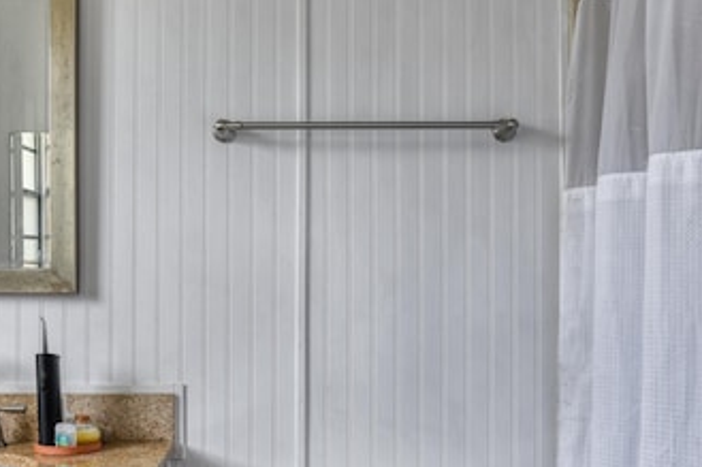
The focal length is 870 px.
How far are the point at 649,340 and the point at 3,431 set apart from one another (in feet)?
4.08

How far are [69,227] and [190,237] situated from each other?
25 centimetres

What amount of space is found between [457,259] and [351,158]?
31cm

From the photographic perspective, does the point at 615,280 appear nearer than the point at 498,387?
Yes

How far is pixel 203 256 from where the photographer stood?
183 centimetres

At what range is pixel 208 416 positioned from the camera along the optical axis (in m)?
1.81

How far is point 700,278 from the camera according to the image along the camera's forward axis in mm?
1292

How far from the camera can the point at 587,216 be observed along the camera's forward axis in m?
1.72

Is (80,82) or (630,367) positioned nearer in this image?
(630,367)

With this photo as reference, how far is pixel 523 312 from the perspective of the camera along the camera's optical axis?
6.18 feet

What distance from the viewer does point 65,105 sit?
1.79 meters

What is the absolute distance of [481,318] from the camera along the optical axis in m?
1.87

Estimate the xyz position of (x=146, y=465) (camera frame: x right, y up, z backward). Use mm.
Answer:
(-372, -422, -1532)

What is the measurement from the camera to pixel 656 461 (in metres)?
1.33

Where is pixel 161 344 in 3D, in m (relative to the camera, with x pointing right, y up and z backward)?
(-0.40, -0.24, -1.80)

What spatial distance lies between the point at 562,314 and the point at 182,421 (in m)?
0.81

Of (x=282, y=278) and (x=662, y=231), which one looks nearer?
(x=662, y=231)

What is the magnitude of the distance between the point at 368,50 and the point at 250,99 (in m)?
0.27

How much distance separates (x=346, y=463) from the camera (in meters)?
1.82

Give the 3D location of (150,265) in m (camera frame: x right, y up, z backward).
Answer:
(-0.43, -0.07, -1.81)

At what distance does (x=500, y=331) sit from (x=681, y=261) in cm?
60
